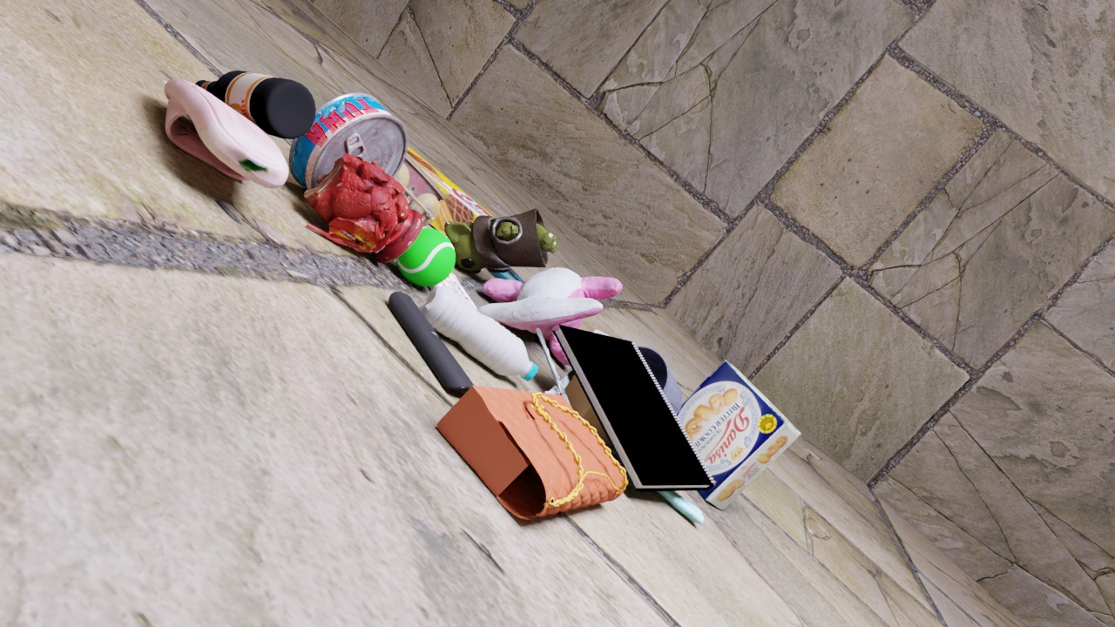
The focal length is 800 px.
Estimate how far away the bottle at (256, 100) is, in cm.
85.7
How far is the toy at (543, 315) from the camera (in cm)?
105.6
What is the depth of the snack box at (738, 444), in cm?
105.8
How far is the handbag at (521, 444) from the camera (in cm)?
66.3
